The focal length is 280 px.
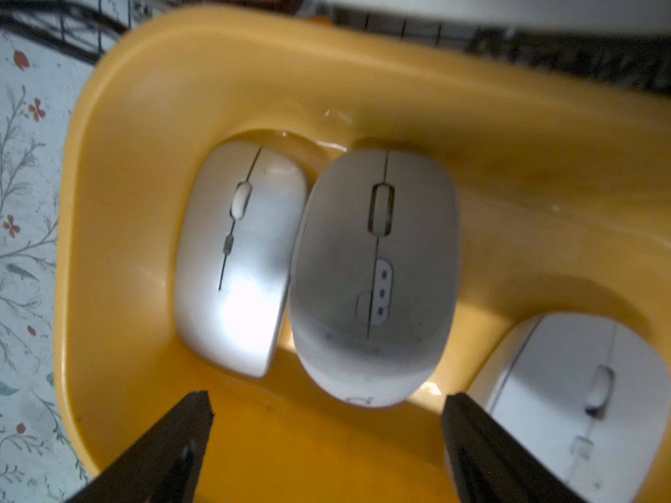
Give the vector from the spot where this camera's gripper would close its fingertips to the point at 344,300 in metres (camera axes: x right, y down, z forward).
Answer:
(0.004, -0.033, 0.004)

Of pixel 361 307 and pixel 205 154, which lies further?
pixel 205 154

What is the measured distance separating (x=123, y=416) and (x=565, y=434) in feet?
0.580

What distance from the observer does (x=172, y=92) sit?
0.086 m

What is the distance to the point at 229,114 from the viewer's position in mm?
109

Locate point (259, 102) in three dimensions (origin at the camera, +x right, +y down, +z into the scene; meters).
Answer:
(-0.028, -0.051, 0.103)

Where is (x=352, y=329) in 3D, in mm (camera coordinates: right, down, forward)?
(6, 25, 99)

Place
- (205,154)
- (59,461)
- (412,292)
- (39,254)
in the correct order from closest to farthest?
(412,292), (205,154), (39,254), (59,461)

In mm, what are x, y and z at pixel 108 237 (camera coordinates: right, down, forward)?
(-79, -5, 97)

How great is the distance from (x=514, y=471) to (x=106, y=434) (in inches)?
5.46

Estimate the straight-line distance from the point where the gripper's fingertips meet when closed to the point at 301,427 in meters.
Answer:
0.068

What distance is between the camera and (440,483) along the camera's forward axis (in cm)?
14.4

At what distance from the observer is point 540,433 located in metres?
0.114

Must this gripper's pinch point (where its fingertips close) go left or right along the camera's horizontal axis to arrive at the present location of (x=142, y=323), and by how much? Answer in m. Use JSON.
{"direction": "left", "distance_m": 0.084}

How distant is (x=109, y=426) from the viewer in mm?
111

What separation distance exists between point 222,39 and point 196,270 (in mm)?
88

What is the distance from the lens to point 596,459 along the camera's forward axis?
11.1 cm

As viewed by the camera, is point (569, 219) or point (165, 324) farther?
point (165, 324)

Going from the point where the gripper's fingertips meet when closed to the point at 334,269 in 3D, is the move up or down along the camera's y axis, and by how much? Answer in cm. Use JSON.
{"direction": "up", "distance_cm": 4.3}

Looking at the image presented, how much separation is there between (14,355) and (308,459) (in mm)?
230

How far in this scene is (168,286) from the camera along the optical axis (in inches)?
5.14

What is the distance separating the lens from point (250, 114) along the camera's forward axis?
113 mm

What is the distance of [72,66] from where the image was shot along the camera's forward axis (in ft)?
0.493

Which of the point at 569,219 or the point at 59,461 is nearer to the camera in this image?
the point at 569,219

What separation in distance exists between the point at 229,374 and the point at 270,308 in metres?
0.058

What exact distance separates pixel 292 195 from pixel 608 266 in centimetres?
13.2

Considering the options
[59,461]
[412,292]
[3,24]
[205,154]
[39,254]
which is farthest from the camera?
[59,461]
